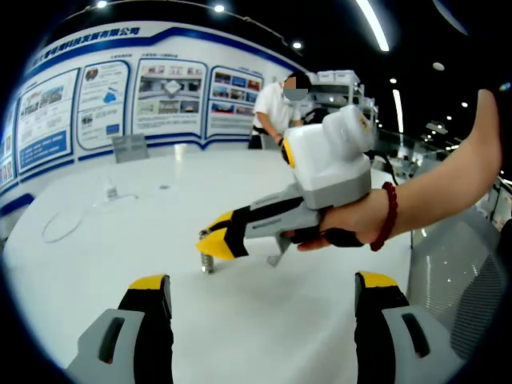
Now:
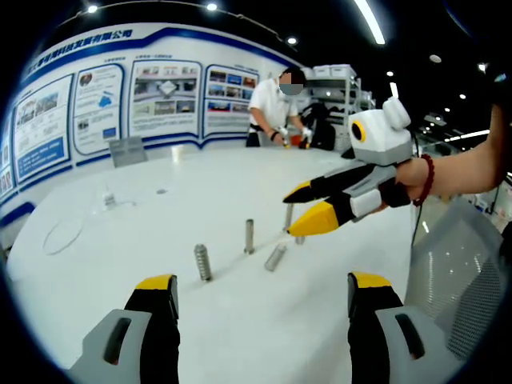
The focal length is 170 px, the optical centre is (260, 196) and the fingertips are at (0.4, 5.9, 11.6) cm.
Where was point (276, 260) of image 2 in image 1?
[277, 256]
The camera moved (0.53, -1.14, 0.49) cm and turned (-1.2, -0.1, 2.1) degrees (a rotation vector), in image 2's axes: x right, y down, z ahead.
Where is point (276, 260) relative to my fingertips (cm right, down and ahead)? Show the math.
Same point in image 1: (277, 256)
Lens distortion: small
Without the rotation = (277, 256) rotated by (1.2, 0.1, -2.1) degrees = (279, 251)
Disparity in y = 251 - 260 = -9 px, too small to triangulate
Depth ≈ 23.4 cm
Right of the camera ≈ 2.4 cm
Down from the camera ≈ 9.4 cm
From the fingertips = (right, down, depth) - fingertips = (2.4, 9.4, 23.4) - (0.4, 5.9, 11.6) = (2.0, 3.5, 11.8) cm
Is that point where the fingertips would close? no
